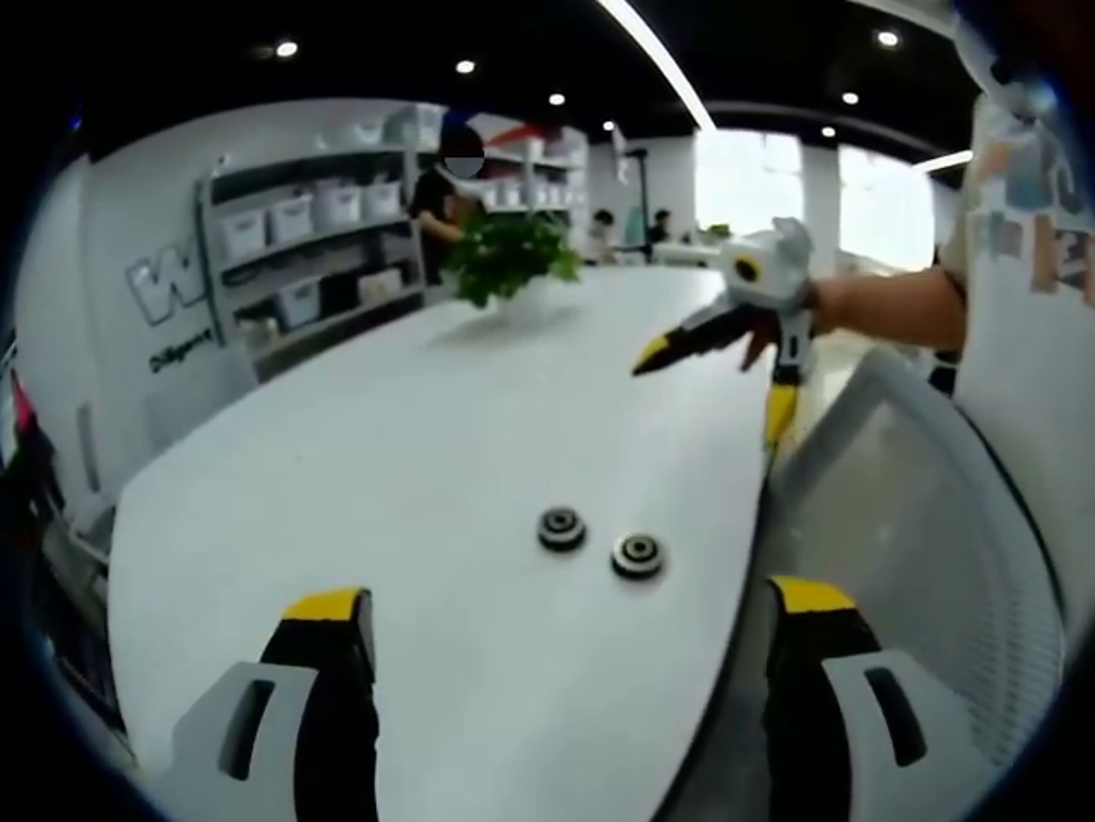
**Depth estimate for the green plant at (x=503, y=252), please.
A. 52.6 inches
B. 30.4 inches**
B.

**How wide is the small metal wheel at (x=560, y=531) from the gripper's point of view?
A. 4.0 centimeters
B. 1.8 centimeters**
A.

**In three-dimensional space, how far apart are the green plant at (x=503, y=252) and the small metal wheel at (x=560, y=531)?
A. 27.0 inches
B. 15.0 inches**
A.

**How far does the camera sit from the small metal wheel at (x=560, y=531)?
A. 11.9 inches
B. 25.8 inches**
A.

